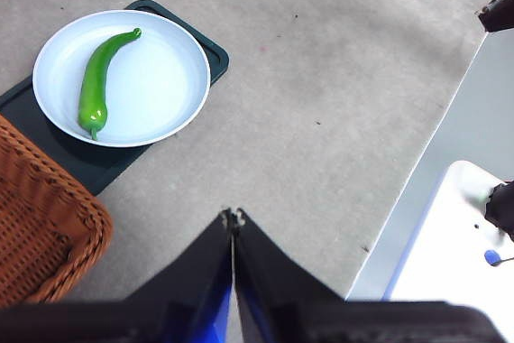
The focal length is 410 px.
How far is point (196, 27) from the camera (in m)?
0.574
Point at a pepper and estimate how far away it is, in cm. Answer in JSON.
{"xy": [93, 112], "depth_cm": 44.5}
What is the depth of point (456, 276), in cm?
44.3
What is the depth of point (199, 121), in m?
0.501
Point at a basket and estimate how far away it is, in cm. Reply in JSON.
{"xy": [22, 229], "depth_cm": 39.5}
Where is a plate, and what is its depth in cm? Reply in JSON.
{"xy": [159, 73], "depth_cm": 52.1}
